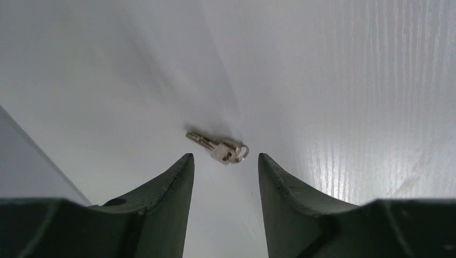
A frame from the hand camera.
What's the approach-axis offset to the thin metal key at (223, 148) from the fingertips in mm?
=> 23 millimeters more.
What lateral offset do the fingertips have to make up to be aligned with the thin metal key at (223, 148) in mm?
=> From here, 2 millimeters to the left.
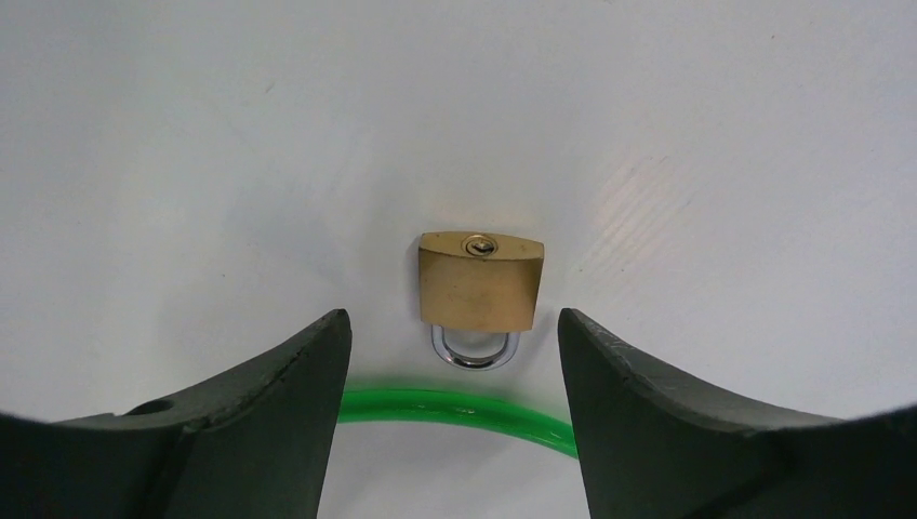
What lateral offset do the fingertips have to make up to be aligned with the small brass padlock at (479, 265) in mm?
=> From here, 8 millimeters to the right.
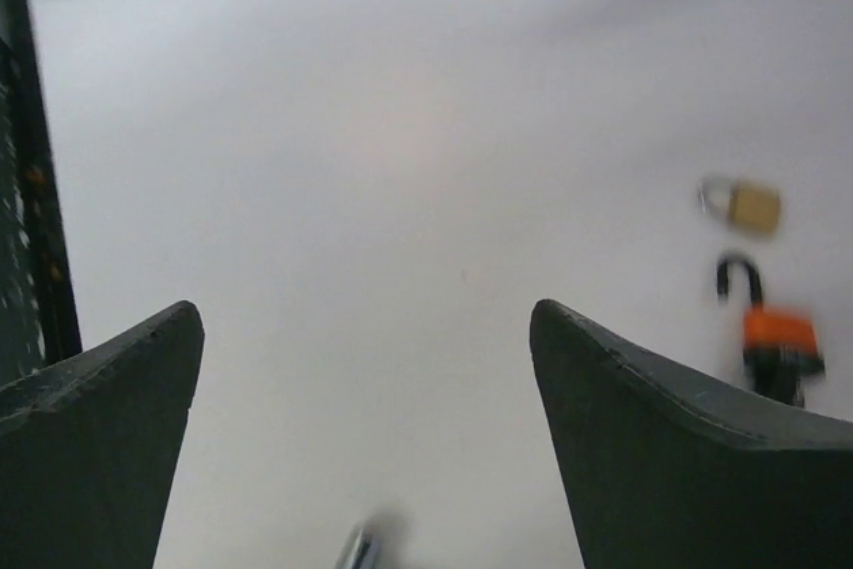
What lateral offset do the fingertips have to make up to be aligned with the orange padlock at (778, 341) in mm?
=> From here, 277 millimeters to the right.
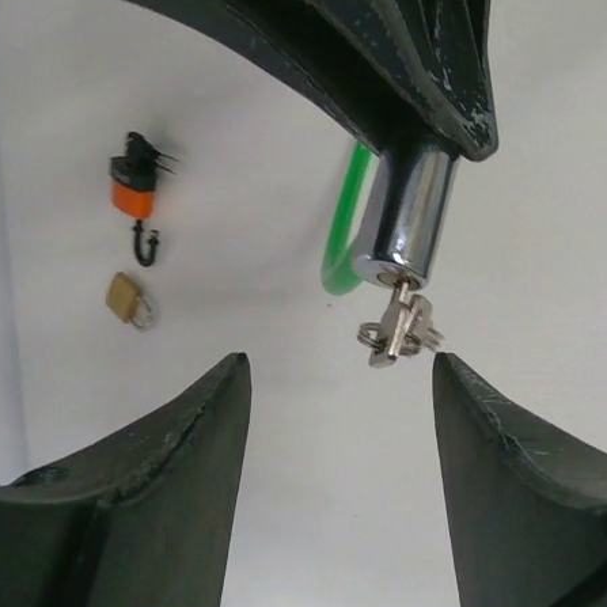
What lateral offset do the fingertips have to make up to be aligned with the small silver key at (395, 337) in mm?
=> From here, 14 millimeters to the right.
